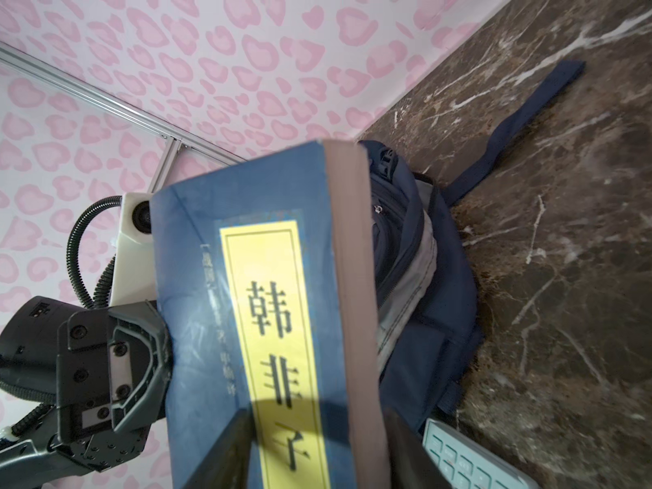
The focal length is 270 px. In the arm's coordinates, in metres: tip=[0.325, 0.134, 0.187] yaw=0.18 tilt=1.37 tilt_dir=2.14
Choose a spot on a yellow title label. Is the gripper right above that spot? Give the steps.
Yellow title label: pixel (261, 248)
Going straight down, the gripper lands at: (579, 430)
Error right in the picture: about 0.036 m, ignoring height (the point only appears left of the landing spot because of the viewpoint)
Error up in the picture: about 0.025 m
Picture right, in the arm's axes = (cos(yaw), sin(yaw)) = (cos(0.18), sin(0.18)) = (0.984, 0.179)
Picture up, in the arm's axes = (-sin(yaw), cos(yaw)) = (-0.179, 0.984)
Move = error right * picture right + error up * picture up = 0.036 * (0.984, 0.179) + 0.025 * (-0.179, 0.984) = (0.031, 0.031) m
New position = tip + move = (0.325, 0.134) + (0.031, 0.031) = (0.356, 0.165) m
Distance to move = sqrt(0.031^2 + 0.031^2) = 0.044 m
Lined up (within 0.02 m)? 0.044 >= 0.02, so no
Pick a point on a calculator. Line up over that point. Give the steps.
Calculator: pixel (470, 467)
Going straight down, the gripper lands at: (579, 430)
Error right in the picture: about -0.070 m
Error up in the picture: about -0.015 m
Picture right, in the arm's axes = (cos(yaw), sin(yaw)) = (cos(0.18), sin(0.18)) = (0.984, 0.179)
Picture up, in the arm's axes = (-sin(yaw), cos(yaw)) = (-0.179, 0.984)
Move = error right * picture right + error up * picture up = -0.070 * (0.984, 0.179) + (-0.015) * (-0.179, 0.984) = (-0.066, -0.027) m
New position = tip + move = (0.325, 0.134) + (-0.066, -0.027) = (0.259, 0.107) m
Distance to move = sqrt((-0.066)^2 + (-0.027)^2) = 0.071 m
Lined up before moving (within 0.02 m)? 0.071 >= 0.02, so no
